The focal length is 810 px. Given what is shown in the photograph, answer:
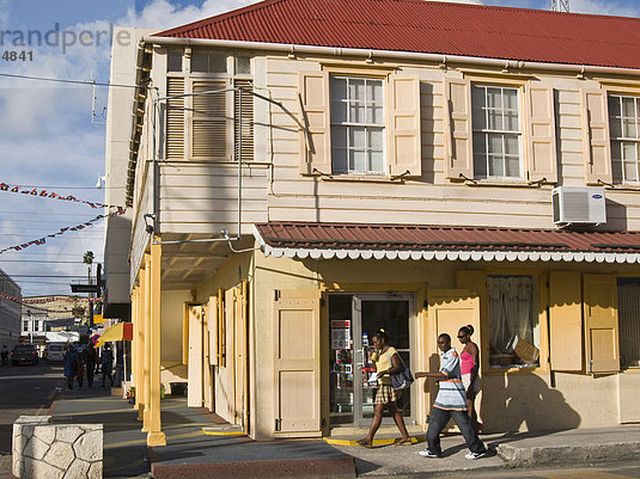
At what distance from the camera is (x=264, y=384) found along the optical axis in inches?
484

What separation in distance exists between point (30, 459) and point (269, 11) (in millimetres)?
8878

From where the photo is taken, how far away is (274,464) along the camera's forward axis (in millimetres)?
10011

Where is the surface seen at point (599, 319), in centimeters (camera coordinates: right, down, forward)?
(475, 136, 1372)

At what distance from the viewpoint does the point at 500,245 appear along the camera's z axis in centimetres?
1226

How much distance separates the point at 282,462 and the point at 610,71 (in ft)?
29.6

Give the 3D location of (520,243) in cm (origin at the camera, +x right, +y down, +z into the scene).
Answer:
(308, 5, 1238)

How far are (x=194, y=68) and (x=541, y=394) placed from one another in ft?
25.5

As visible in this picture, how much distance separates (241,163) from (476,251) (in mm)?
3837

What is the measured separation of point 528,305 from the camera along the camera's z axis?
13889 mm

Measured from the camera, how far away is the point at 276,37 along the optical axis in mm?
13104

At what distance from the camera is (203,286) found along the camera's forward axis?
66.5 feet

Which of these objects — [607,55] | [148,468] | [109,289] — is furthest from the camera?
[109,289]

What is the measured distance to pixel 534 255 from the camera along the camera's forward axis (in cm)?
1218

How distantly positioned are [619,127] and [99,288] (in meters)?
35.4

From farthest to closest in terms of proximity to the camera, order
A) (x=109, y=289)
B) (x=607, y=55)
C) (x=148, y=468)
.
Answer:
(x=109, y=289) → (x=607, y=55) → (x=148, y=468)

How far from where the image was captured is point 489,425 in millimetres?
13078

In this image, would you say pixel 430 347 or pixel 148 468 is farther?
pixel 430 347

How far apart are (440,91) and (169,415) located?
8.87m

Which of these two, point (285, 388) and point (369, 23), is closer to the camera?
point (285, 388)

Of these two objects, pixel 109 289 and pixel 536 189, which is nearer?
pixel 536 189

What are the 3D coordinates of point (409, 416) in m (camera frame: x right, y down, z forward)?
(1.46, 2.88, 13.11)

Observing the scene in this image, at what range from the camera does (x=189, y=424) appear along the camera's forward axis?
49.1ft
